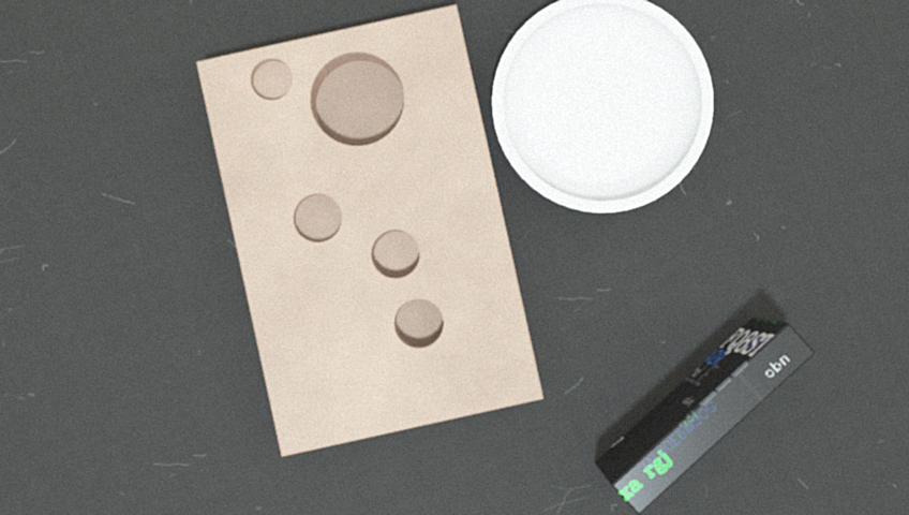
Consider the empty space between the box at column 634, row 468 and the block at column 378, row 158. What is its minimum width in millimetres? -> Around 38 mm.
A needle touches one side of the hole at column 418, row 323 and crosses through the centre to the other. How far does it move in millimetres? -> Around 20 mm.
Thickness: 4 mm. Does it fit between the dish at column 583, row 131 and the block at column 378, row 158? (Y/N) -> Y.
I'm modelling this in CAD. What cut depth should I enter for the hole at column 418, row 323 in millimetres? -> Around 13 mm.
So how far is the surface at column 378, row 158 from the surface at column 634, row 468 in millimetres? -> Around 160 mm.
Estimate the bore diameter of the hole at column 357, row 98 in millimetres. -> Around 39 mm.
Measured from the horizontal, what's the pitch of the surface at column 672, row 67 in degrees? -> Around 39 deg.
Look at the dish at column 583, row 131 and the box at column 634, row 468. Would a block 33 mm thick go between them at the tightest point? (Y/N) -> Y.
